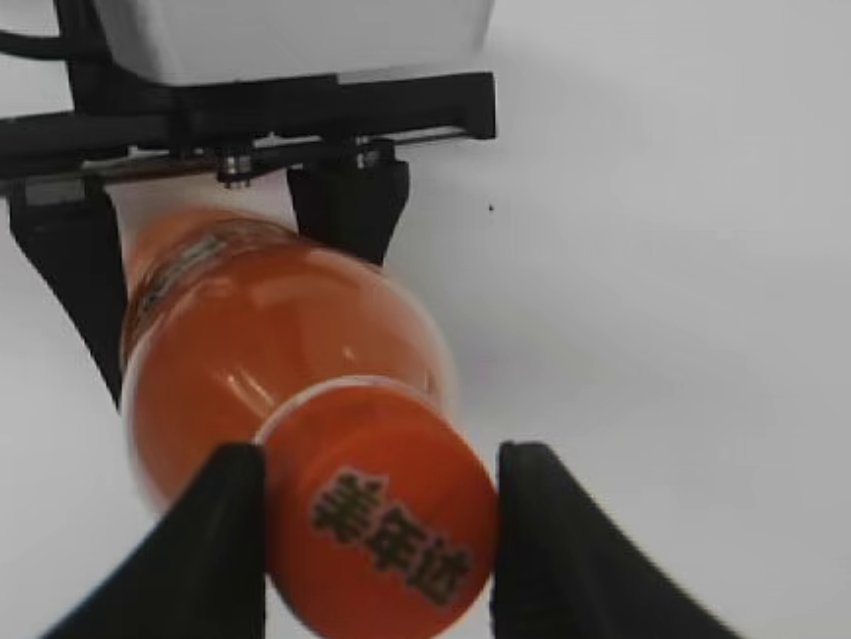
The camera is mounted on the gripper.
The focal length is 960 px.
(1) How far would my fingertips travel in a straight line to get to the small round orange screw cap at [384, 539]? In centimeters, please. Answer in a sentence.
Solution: The distance separating the small round orange screw cap at [384, 539] from the fingertips is 0.8 centimeters.
